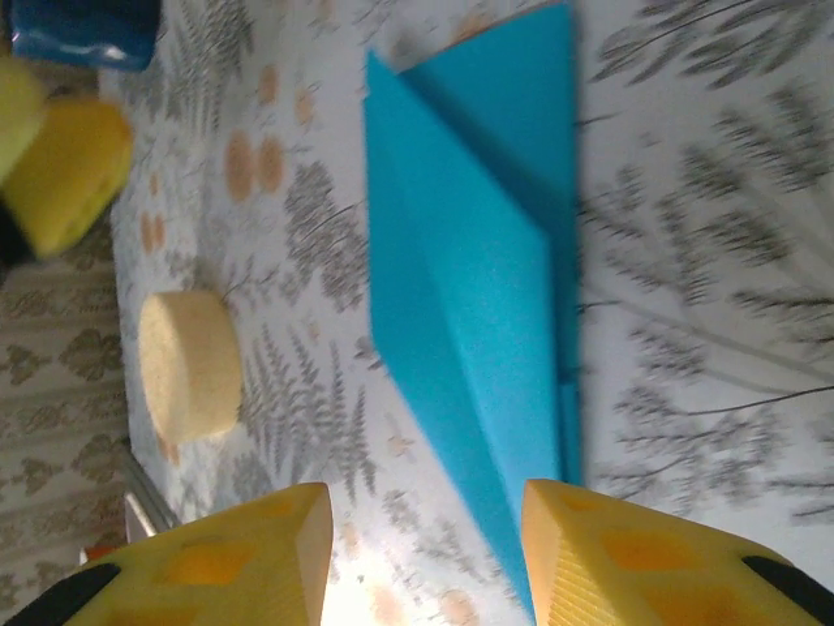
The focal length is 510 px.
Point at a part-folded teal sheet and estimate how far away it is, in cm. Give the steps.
Position in the image: (471, 131)
Edges: (468, 40), (479, 524)
Span in pixels = sqrt((479 - 468)^2 + (524 - 40)^2) = 484 px
Actual span ≈ 15.7 cm
Distance = focal length * actual span / span in pixels = 510 * 15.7 / 484 = 16.5 cm
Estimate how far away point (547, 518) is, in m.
0.076
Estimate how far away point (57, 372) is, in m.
0.609
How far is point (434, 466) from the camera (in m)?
0.192
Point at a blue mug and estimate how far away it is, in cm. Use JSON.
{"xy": [97, 33], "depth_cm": 34.9}
